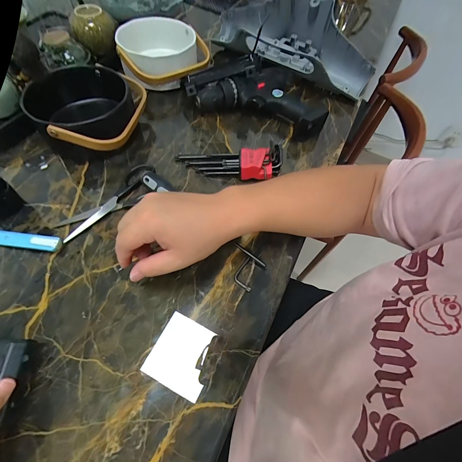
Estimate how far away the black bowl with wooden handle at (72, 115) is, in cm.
40.6
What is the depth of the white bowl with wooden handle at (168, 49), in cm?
50.1
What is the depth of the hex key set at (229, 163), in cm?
39.6
